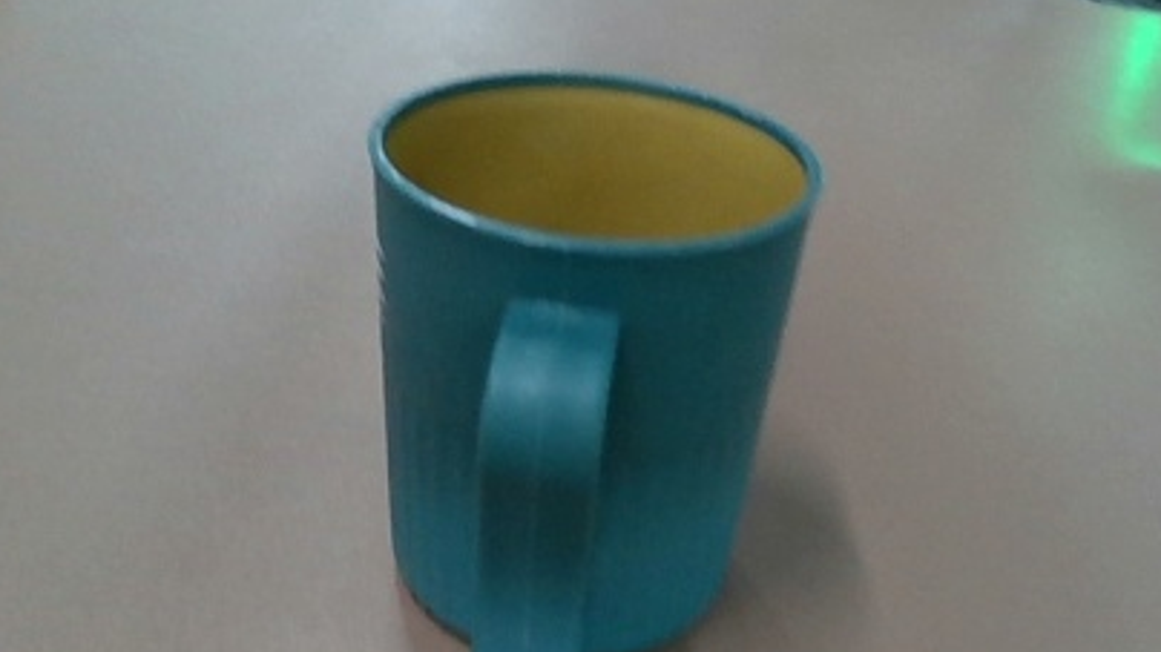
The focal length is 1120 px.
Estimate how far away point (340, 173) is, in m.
0.415
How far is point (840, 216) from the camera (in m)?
0.420
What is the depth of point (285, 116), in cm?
45.8
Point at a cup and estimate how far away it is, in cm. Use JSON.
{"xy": [590, 377], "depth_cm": 16.2}
